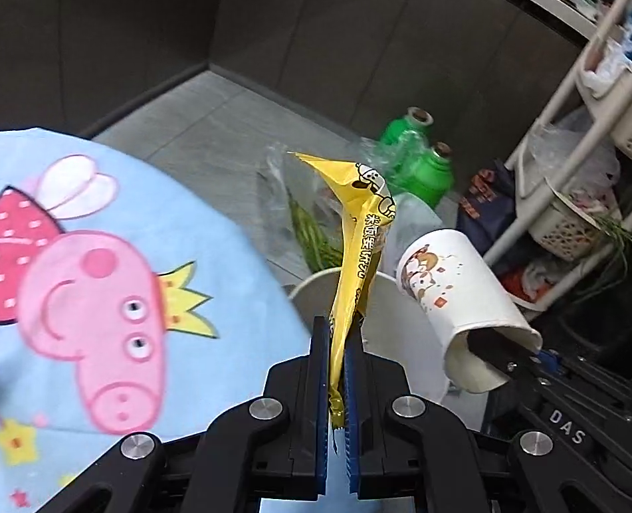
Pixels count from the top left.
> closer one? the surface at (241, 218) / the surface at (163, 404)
The surface at (163, 404)
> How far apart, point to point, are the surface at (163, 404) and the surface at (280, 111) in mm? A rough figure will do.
1357 millimetres
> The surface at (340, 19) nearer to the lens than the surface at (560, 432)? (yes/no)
No
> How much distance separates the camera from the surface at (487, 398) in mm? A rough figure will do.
943 millimetres
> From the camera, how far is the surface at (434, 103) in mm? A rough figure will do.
1202 millimetres
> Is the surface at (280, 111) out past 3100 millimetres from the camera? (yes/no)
No
